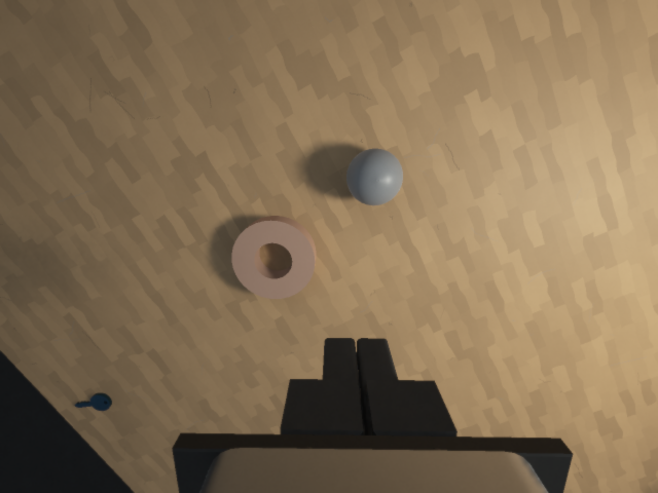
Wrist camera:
### Give me the range from the camera to the key seen at [97, 402]. Give it in inches. Number only.
13.5

### Give the 3D distance separating the ball seen at [374, 177] and point [16, 293]. Give it in inches. Number only.
13.8

### What's the depth of the ball seen at [374, 177] in this frame? Give it in inches. Number only.
9.0

